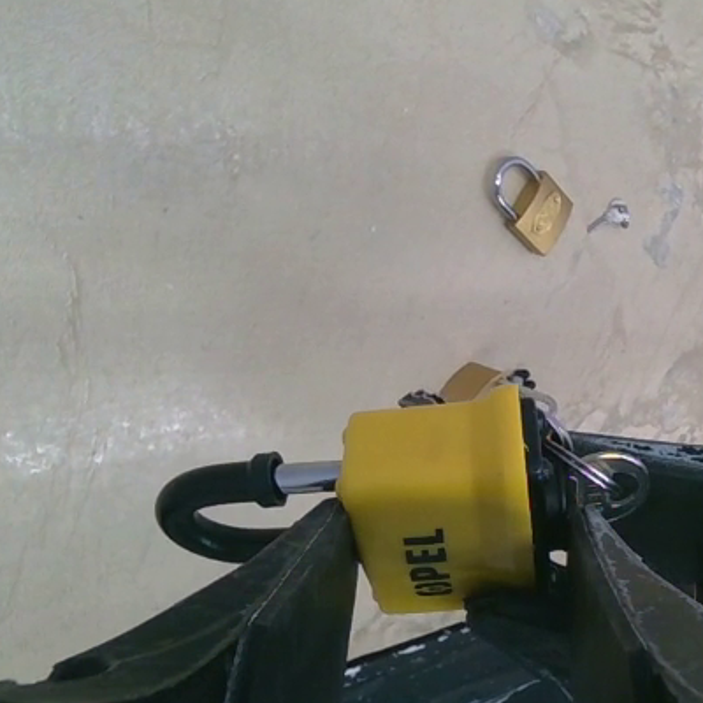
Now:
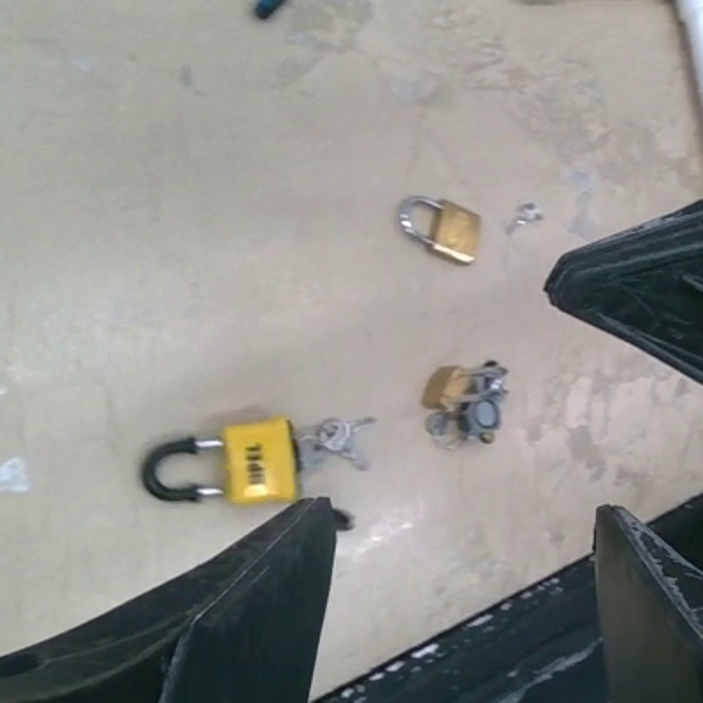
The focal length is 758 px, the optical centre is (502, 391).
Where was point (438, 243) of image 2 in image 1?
[521, 220]
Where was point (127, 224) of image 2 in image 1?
[177, 67]
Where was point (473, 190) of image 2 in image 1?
[573, 170]
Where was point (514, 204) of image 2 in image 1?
[606, 200]
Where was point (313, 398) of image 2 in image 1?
[327, 358]
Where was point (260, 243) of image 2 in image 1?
[331, 151]
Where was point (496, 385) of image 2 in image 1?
hidden
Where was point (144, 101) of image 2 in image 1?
out of view
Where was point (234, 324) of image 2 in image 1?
[266, 243]
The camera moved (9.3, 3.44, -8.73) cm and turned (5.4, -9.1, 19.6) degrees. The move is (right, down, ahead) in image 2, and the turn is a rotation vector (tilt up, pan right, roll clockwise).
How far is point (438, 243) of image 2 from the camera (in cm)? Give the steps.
Same point in image 1: (521, 220)
Lens distortion: small
Without the rotation = (521, 220) rotated by (-5.4, 9.1, -19.6) degrees = (593, 274)
Shift in x = 593 - 438 = 155 px
Pixels from centre = 593 - 502 = 91 px
Depth = (focal length · move right - pixels from centre · move ahead) / shift = (758 · 9.3 - 91 · (-8.73)) / 155 = (7049.4 - (-794.43)) / 155 = 7843.83 / 155 = 50.6 cm
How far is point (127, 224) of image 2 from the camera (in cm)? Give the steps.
Same point in image 1: (177, 67)
Lens distortion: small
Without the rotation = (177, 67) rotated by (-5.4, 9.1, -19.6) degrees = (247, 260)
Shift in x = 247 - 127 = 120 px
Pixels from centre = 247 - 502 = -255 px
Depth = (focal length · move right - pixels from centre · move ahead) / shift = (758 · 9.3 - (-255) · (-8.73)) / 120 = (7049.4 - 2226.15) / 120 = 4823.25 / 120 = 40.2 cm
